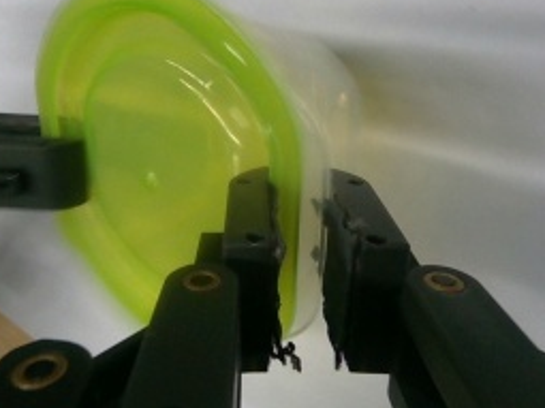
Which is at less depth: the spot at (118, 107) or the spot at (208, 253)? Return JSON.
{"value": "spot at (208, 253)"}

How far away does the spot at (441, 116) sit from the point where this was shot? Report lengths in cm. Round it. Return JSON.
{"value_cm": 16}

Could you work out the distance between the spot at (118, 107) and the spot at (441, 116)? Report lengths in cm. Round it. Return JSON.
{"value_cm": 11}

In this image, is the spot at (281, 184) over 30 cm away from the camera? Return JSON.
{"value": false}

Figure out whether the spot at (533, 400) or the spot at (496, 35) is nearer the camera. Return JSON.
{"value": "spot at (533, 400)"}

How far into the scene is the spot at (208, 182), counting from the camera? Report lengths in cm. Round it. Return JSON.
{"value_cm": 14}

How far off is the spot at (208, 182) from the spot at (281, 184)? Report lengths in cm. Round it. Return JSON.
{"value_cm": 3}

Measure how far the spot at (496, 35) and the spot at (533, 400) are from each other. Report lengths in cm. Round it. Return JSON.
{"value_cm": 14}

